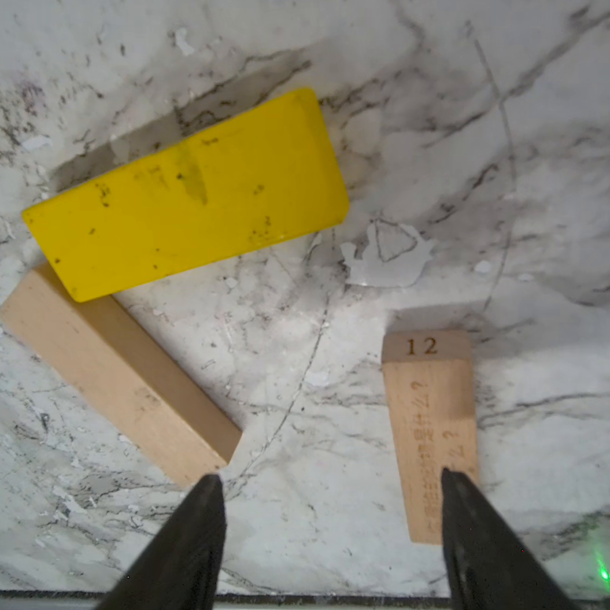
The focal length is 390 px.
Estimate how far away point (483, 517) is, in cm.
8.0
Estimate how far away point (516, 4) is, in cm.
8.0
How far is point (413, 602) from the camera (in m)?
0.179
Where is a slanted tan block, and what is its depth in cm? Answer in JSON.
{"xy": [119, 372], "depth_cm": 13.2}
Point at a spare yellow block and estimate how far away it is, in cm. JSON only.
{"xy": [184, 198], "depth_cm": 9.8}
